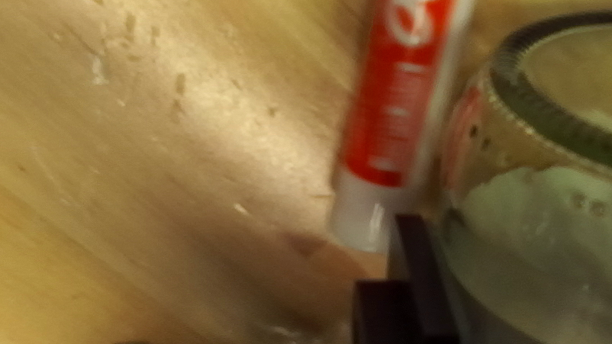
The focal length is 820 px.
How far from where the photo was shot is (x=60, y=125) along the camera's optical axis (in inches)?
6.79

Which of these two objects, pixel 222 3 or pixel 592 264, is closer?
pixel 592 264

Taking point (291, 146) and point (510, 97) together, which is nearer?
point (510, 97)

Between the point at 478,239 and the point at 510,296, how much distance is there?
10 mm

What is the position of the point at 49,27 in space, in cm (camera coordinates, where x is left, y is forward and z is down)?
(5.0, 16.3, -2.8)

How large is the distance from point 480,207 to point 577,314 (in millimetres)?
22

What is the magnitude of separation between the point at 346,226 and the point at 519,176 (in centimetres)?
6.7

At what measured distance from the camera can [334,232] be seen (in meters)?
0.185

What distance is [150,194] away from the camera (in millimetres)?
181

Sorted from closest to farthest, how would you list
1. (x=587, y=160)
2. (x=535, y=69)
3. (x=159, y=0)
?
(x=587, y=160) < (x=535, y=69) < (x=159, y=0)

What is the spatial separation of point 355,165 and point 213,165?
0.102 ft

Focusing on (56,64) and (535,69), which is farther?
(56,64)

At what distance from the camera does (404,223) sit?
0.138m

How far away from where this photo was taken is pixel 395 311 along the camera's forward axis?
12.8 cm

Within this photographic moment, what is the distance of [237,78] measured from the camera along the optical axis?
6.61 inches

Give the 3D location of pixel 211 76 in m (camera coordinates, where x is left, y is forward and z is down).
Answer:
(0.019, 0.168, -0.019)

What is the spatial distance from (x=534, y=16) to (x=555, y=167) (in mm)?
55

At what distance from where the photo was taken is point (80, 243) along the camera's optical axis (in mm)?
187

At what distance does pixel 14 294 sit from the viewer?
0.194 meters

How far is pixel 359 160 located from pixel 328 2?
0.106 feet

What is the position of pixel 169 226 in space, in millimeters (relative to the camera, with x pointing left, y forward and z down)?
(31, 185, 13)

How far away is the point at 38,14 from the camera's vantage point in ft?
0.530

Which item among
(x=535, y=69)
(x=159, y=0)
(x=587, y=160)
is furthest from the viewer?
(x=159, y=0)
